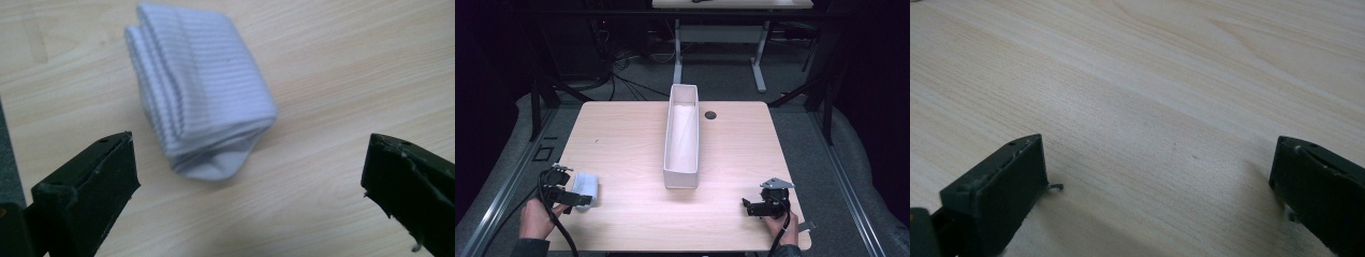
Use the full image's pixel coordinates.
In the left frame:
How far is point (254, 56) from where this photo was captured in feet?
0.585

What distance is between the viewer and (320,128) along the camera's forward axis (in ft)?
0.582

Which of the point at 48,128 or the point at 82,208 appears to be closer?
the point at 82,208

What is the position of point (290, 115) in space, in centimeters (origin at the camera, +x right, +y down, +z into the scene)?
(4.7, -1.0, 17.6)

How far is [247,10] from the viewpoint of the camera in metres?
0.181

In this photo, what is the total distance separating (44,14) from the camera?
0.168m

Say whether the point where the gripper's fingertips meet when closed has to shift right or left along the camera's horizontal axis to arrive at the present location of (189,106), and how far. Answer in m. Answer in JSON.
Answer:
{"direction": "left", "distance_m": 0.029}

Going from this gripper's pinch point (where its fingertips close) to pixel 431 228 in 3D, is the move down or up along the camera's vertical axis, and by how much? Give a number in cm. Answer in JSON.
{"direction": "down", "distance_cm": 2.0}

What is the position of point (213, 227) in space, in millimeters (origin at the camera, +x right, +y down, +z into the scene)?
(-10, 70, 164)

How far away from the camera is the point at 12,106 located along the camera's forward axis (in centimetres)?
16.0

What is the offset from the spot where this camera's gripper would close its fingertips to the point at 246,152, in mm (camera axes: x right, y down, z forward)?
(3, 9, 43)

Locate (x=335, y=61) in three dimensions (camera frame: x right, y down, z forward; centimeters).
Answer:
(8.5, -5.3, 18.3)

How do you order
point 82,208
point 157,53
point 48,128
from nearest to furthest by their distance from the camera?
point 82,208 → point 157,53 → point 48,128

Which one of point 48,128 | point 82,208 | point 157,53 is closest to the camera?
point 82,208

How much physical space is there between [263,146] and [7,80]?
0.186m

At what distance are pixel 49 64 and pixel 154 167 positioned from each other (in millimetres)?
105

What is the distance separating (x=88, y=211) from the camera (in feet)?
0.205

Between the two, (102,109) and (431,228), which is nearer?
(431,228)

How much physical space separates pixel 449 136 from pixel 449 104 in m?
0.026

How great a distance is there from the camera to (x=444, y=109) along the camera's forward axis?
18.7 centimetres

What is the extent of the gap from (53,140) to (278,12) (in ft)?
0.628

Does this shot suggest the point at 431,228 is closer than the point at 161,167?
Yes

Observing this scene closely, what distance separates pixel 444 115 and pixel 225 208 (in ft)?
0.622

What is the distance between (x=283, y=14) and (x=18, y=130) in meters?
0.211

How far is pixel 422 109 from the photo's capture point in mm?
186

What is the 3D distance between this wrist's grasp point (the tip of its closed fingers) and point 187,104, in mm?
36

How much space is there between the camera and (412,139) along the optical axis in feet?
0.600
